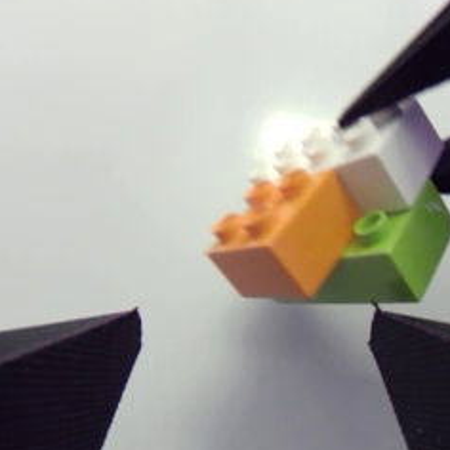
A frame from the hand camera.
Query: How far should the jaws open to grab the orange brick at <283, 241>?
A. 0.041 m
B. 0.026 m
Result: A. 0.041 m
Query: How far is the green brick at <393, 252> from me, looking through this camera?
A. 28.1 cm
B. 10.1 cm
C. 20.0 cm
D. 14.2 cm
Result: B. 10.1 cm
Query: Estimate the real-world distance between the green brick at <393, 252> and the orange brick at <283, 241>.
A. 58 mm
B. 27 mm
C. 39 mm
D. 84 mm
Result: B. 27 mm
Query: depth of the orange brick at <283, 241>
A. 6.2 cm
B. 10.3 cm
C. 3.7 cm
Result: B. 10.3 cm
